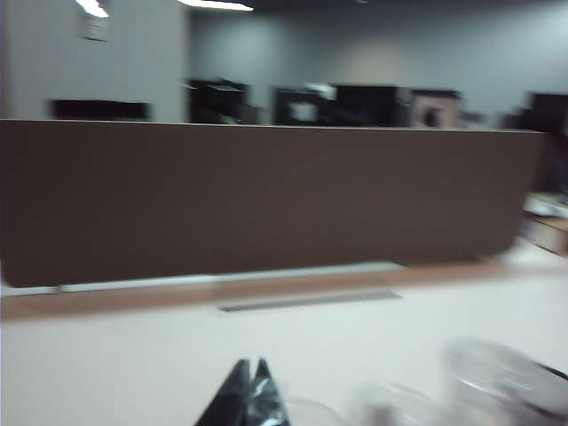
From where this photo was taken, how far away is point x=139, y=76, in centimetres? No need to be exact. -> Roughly 272 cm from the viewpoint.
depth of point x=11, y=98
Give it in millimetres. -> 2325 mm from the camera.
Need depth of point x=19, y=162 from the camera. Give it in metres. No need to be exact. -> Around 0.75 m.
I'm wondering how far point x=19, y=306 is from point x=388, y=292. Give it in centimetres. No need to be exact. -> Best guess: 74 cm.
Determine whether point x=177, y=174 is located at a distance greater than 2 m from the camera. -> nope
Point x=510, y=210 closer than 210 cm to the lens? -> yep
